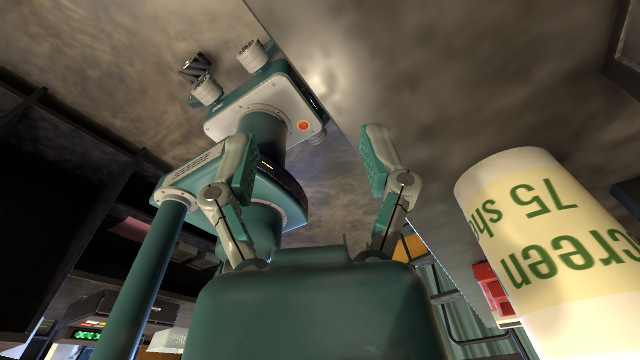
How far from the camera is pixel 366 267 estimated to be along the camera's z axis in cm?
6.0

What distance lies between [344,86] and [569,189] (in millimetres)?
232

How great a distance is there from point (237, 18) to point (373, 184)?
117.3 cm

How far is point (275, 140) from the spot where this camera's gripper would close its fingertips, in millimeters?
635

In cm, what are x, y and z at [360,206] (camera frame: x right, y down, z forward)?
(34.7, 22.7, 208.0)

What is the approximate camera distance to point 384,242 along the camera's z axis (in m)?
0.081

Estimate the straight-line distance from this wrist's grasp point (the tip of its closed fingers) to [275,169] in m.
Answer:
0.437

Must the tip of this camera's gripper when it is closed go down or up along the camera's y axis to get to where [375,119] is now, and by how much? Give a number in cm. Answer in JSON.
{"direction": "up", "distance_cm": 4.2}

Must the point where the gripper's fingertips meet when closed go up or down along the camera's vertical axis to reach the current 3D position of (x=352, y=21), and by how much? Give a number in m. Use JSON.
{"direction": "up", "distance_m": 0.094}

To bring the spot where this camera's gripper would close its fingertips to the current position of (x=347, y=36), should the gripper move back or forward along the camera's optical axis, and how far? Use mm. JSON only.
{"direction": "forward", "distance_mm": 55}

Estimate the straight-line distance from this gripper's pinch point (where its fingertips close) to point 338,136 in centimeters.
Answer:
140.0

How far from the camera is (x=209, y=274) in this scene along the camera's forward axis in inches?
79.14

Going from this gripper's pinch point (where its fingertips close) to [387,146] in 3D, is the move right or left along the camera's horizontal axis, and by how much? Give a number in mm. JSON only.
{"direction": "right", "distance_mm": 35}

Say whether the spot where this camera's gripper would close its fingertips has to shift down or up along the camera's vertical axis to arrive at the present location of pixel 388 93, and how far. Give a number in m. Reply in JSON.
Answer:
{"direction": "up", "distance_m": 0.060}

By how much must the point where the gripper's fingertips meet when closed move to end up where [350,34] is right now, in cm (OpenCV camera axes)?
(2.7, -8.9, 5.5)

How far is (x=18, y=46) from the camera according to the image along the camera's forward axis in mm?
1033

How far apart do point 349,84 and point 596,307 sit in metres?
0.247

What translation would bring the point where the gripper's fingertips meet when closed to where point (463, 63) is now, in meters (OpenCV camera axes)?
(0.120, -0.078, 0.075)

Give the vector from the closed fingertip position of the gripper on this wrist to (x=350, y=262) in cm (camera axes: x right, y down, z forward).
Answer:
(1.3, 3.7, -5.6)

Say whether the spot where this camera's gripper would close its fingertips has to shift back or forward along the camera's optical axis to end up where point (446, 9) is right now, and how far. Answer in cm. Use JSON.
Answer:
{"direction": "forward", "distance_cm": 4.6}
